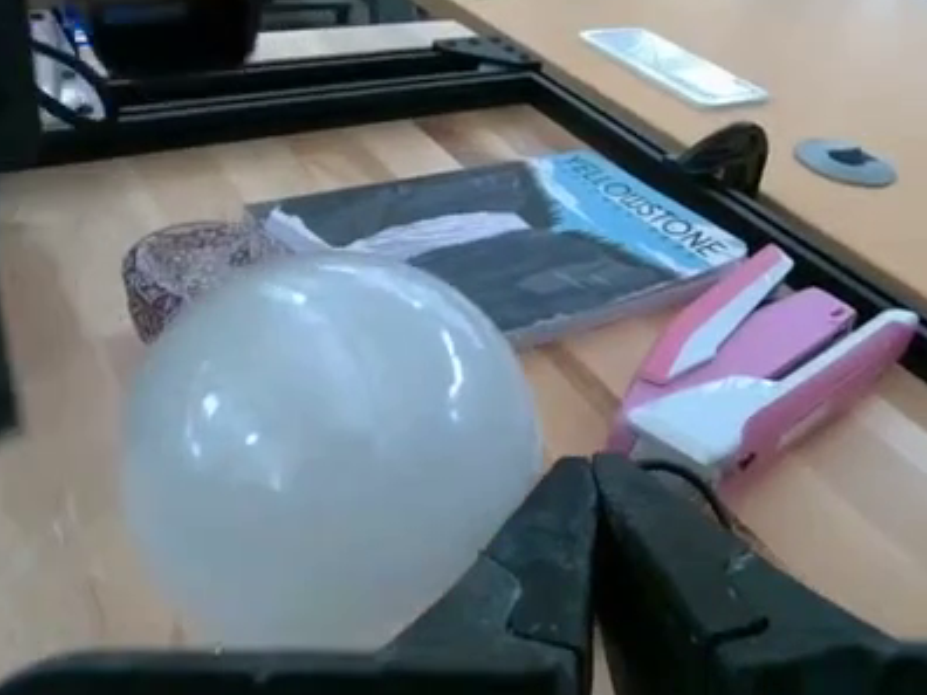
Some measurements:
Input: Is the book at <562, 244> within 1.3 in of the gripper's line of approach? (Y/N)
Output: Y.
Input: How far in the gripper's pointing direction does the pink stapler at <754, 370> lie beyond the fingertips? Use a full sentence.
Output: Along the gripper's pointing direction, the pink stapler at <754, 370> lies ahead of the fingertips by 17.4 cm.
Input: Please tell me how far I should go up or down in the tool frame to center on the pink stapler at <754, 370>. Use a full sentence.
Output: The TCP, moving up or down in the tool frame to center on the pink stapler at <754, 370>, needs to go 4.7 cm down.
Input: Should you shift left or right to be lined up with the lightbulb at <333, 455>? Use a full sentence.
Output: Relative to the gripper, the lightbulb at <333, 455> is on the left.
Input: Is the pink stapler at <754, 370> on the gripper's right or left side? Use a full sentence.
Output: For alignment with the pink stapler at <754, 370>, the direction of travel is right.
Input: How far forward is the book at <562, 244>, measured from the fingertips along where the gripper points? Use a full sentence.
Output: The book at <562, 244> lies ahead of the gripper tips, along the gripper axis, by 28.4 cm.
